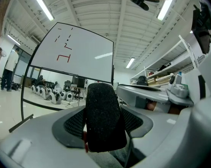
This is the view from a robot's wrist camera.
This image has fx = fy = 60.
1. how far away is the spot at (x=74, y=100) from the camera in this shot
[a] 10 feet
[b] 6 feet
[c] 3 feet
[a] 10 feet
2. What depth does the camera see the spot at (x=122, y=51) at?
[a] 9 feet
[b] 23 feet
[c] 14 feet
[a] 9 feet
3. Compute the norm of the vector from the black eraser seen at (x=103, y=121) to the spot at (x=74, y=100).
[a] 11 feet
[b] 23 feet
[a] 11 feet
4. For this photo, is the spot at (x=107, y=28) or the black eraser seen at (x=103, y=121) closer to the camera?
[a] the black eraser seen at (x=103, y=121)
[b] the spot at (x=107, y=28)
[a] the black eraser seen at (x=103, y=121)
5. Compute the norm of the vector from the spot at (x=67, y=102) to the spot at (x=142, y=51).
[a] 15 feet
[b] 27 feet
[a] 15 feet
